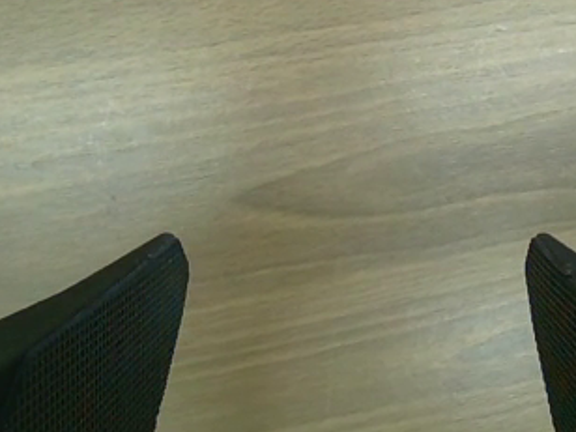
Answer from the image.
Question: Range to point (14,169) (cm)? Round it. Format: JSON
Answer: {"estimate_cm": 24}

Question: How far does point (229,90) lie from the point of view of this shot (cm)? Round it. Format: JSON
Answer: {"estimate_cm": 25}

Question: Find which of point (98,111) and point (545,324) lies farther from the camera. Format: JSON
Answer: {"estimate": "point (98,111)"}

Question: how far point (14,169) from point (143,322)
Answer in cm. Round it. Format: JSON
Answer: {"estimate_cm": 13}

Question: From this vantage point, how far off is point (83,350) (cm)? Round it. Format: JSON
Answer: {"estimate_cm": 11}

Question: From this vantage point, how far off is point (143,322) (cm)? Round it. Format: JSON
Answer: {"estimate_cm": 13}

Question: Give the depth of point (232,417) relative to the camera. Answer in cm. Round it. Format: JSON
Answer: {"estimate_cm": 25}

